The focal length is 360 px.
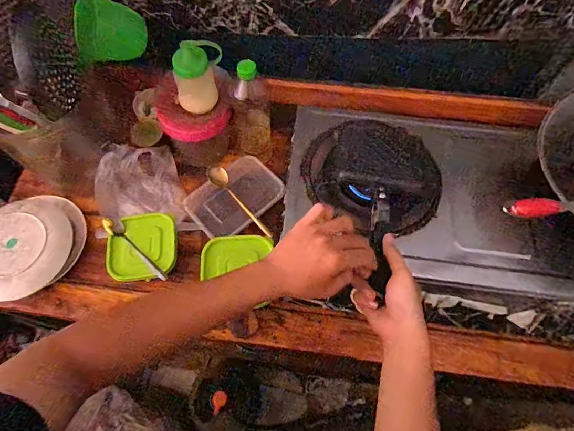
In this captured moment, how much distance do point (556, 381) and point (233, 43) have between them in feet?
2.857

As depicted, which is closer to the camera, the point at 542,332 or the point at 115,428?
the point at 542,332

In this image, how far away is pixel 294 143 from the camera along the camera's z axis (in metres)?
0.699

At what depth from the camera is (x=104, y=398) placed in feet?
3.553

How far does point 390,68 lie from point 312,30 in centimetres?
19.2

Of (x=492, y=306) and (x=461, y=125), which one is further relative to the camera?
(x=461, y=125)

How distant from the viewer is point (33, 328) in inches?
26.11

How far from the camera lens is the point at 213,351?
123.7cm

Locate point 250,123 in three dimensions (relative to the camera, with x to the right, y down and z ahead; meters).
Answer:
(-0.076, -0.185, 0.718)

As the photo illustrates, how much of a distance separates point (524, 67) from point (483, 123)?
18.5cm

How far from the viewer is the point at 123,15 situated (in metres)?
0.575

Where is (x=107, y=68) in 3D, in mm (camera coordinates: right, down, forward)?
(-333, -271, 641)

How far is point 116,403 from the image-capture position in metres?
1.088

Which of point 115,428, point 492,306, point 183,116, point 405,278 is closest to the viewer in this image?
point 405,278

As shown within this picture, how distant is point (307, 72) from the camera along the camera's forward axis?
776mm

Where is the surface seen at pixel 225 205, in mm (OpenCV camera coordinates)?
(-121, -18, 683)

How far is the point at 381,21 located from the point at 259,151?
341 mm

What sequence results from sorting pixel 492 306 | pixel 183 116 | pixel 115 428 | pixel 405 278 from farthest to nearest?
1. pixel 115 428
2. pixel 183 116
3. pixel 492 306
4. pixel 405 278

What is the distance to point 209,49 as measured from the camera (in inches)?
23.18

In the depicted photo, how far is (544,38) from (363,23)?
1.165ft

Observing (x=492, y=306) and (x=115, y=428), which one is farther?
(x=115, y=428)

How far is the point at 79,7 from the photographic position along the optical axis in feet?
1.830

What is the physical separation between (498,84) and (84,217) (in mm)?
922
